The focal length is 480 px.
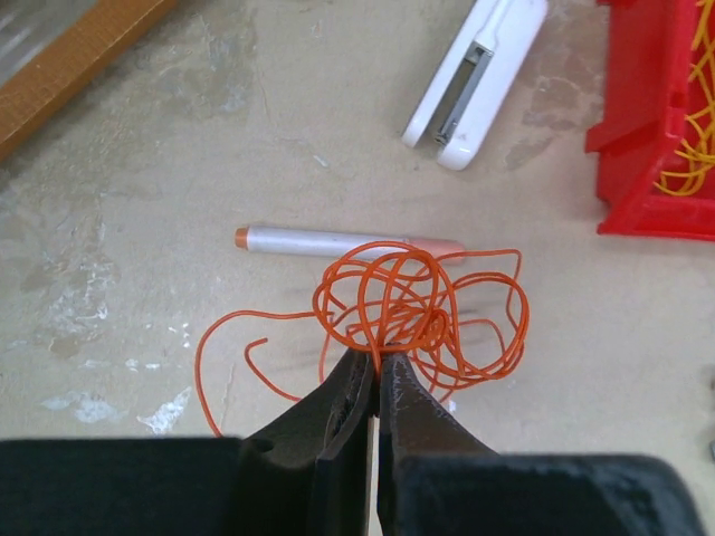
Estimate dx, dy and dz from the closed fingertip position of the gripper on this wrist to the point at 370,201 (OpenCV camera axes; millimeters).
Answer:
(1, -63, 122)

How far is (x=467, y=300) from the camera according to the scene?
0.892 ft

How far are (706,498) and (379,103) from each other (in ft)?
1.031

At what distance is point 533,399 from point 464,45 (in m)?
0.200

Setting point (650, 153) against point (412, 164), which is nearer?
point (650, 153)

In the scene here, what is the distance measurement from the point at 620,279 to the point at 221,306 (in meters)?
0.232

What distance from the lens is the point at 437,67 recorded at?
0.888 feet

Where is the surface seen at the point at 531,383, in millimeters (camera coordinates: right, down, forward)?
(103, 68, 273)

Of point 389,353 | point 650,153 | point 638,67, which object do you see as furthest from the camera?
point 638,67

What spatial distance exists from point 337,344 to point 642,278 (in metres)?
0.188

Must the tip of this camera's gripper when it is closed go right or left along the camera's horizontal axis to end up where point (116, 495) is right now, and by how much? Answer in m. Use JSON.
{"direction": "left", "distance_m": 0.023}

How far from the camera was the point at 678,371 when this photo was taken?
0.276m

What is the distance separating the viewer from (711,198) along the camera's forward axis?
0.272 metres

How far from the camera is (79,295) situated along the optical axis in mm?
265

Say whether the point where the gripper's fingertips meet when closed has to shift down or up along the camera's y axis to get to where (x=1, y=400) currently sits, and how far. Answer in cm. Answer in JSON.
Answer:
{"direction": "down", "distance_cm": 4.2}

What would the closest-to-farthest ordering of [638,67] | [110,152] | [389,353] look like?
[389,353] → [638,67] → [110,152]

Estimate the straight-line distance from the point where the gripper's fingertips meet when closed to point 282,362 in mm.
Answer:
132

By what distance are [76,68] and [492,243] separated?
8.98 inches

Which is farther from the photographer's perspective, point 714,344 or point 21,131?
point 714,344

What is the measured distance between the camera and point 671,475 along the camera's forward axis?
0.099 ft

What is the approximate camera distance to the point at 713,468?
10.89 inches

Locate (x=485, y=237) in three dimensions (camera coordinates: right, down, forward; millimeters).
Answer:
(74, -18, 272)

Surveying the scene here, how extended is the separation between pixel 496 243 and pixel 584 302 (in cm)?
6.5

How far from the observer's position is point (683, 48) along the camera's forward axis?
0.640 ft

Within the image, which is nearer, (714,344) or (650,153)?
(650,153)

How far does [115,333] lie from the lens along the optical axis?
0.872 feet

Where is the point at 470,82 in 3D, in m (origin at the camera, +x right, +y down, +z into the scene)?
(0.059, -0.096, 0.244)
